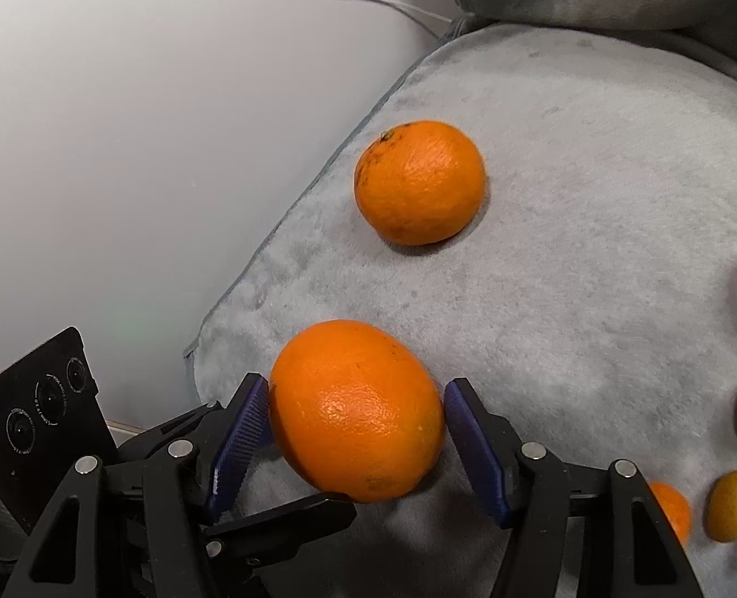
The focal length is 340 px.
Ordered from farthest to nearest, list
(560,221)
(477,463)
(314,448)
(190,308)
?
(190,308)
(560,221)
(314,448)
(477,463)

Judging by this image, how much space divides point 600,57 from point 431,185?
176 mm

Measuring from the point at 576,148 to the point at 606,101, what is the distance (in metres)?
0.047

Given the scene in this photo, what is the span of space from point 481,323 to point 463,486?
70 mm

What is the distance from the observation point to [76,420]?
0.113m

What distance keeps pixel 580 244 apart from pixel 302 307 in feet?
0.543

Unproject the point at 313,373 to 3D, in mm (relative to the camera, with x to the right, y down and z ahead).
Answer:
(-19, 25, 113)

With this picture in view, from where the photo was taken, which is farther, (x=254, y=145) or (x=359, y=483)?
(x=254, y=145)

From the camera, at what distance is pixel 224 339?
0.262m

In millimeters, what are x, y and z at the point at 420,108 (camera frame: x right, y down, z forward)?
(41, -146, 231)

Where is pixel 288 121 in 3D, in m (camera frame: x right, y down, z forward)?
(-0.062, -0.141, 0.239)

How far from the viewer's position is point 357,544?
131mm

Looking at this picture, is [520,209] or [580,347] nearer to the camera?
[580,347]

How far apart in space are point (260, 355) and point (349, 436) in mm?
141

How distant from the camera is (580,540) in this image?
0.081 m

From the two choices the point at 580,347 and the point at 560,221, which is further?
the point at 560,221

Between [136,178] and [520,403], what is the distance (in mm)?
272

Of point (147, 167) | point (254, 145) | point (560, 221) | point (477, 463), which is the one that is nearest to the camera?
point (477, 463)

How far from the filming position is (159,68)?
0.531 feet

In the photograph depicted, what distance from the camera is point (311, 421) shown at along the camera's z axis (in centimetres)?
10.6

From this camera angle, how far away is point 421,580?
0.107 m

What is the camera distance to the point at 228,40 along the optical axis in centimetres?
17.8

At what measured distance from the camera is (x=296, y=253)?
0.247 m
